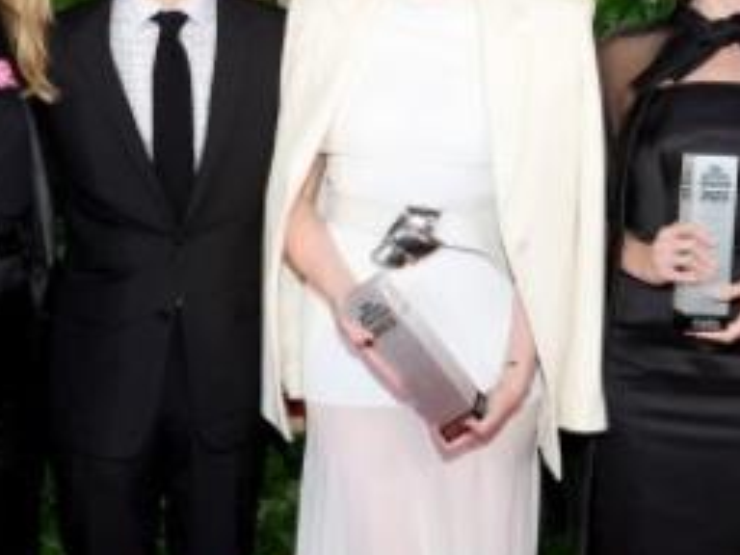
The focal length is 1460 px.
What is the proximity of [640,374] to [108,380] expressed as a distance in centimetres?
107

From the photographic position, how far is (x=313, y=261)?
2.86m

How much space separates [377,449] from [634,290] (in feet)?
2.01

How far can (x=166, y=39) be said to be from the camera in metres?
2.91

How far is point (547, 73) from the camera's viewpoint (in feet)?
9.17

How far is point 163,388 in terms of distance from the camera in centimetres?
293

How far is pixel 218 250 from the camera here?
2.93 meters

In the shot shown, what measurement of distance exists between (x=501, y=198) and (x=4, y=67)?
978mm

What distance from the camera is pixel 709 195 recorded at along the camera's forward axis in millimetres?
2646

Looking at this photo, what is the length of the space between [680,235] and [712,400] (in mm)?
425

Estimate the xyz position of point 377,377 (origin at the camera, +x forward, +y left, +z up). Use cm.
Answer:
(287, -2, -20)

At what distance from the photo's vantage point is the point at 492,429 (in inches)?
112

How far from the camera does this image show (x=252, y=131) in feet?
9.65

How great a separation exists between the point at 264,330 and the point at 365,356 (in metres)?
0.23

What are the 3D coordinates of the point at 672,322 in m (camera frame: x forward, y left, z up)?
(2.90, -0.61, -0.09)

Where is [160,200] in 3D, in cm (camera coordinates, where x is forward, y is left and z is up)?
(287, 41, 15)

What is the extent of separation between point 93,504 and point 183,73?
0.88 meters

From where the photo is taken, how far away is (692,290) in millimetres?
2718
